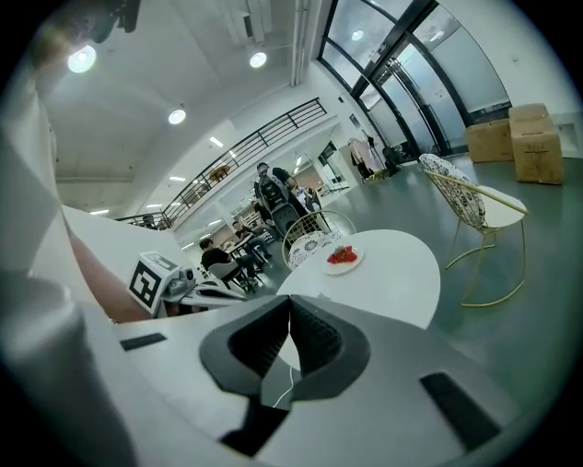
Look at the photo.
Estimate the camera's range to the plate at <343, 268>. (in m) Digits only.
0.40
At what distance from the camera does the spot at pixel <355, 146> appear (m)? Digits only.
3.60
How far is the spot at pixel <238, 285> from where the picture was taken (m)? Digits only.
2.51
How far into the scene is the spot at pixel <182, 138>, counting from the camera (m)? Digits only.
3.71
